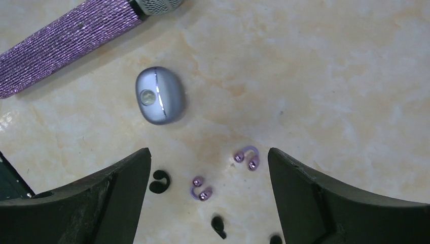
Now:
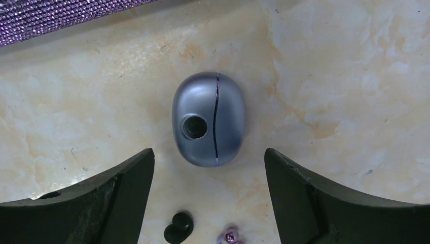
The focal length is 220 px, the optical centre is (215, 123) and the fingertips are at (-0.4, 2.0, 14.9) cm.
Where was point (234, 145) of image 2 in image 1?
[175, 104]
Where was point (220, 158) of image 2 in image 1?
[168, 113]
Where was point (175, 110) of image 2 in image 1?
[136, 91]
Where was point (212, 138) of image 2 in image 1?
[158, 100]
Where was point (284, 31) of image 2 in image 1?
[193, 37]
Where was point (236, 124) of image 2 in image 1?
[173, 91]
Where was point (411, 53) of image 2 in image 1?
[272, 31]
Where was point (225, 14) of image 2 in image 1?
[158, 36]
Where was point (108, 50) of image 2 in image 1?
[98, 70]
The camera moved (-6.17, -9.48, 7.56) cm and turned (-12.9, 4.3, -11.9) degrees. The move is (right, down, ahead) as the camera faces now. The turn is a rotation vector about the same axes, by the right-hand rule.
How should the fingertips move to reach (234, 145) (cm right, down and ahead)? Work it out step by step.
Match in image 1: (175, 104)
Lens distortion: small
Corrected for the turn = (175, 104) rotated by (12.9, -4.3, 11.9) degrees = (166, 41)
Disparity in y = 41 − 145 = -104 px
Pixels from centre = 41 − 123 = -82 px
Depth = (focal length × move down − pixels from centre × move ahead) ÷ disparity = (220 × (-9.48) − (-82) × 7.56) ÷ (-104) = (-2085.6 − (-619.92)) ÷ (-104) = -1465.68 ÷ (-104) = 14.1 cm
Right of the camera = (x − centre x) × depth ÷ focal length = (234 − 215) × 14.1 ÷ 220 = 1.2 cm
Down from the camera = (y − centre y) × depth ÷ focal length = (145 − 123) × 14.1 ÷ 220 = 1.4 cm
Offset = (right, down, depth) − fingertips = (1.2, 1.4, 14.1) − (-0.4, 2.0, 14.9) = (1.6, -0.6, -0.8) cm
Would the fingertips close on that exact spot? maybe
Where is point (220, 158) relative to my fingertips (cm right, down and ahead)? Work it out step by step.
Match in image 1: (168, 113)
Lens distortion: small
Corrected for the turn = (168, 113) rotated by (12.9, -4.3, 11.9) degrees = (157, 50)
Disparity in y = 50 − 158 = -108 px
Pixels from centre = 50 − 123 = -73 px
Depth = (focal length × move down − pixels from centre × move ahead) ÷ disparity = (220 × (-9.48) − (-73) × 7.56) ÷ (-108) = (-2085.6 − (-551.88)) ÷ (-108) = -1533.72 ÷ (-108) = 14.2 cm
Right of the camera = (x − centre x) × depth ÷ focal length = (220 − 215) × 14.2 ÷ 220 = 0.3 cm
Down from the camera = (y − centre y) × depth ÷ focal length = (158 − 123) × 14.2 ÷ 220 = 2.3 cm
Offset = (right, down, depth) − fingertips = (0.3, 2.3, 14.2) − (-0.4, 2.0, 14.9) = (0.7, 0.3, -0.7) cm
Would the fingertips close on that exact spot? yes
